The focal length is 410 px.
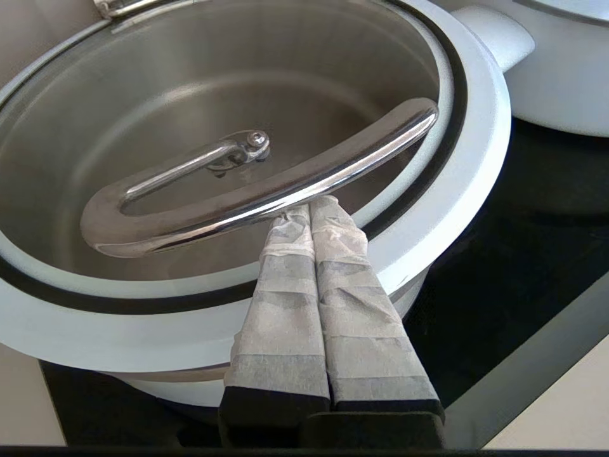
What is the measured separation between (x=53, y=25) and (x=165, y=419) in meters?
0.365

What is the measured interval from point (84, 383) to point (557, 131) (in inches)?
18.83

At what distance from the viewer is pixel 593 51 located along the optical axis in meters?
0.326

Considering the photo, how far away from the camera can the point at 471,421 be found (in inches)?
11.11

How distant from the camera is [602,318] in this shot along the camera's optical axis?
32.0cm

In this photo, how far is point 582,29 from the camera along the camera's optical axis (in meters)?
0.317

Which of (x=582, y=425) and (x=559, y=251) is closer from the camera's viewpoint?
(x=582, y=425)

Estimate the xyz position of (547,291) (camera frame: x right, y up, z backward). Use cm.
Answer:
(18.6, -4.9, -33.3)

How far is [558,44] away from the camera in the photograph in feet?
1.098

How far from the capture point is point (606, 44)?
31.8 cm

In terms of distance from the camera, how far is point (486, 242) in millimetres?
358

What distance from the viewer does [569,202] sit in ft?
1.242

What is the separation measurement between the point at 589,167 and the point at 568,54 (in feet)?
0.374

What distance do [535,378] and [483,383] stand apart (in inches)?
1.41

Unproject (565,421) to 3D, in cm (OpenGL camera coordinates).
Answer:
(16.9, -12.6, -28.1)

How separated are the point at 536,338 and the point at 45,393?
364mm

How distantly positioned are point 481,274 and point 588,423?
0.117 metres

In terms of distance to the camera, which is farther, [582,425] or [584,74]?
[584,74]

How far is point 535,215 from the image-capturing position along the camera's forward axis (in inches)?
14.66

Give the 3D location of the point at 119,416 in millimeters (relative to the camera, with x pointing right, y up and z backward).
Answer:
(-132, -134, -284)

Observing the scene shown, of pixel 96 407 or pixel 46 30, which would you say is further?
pixel 46 30
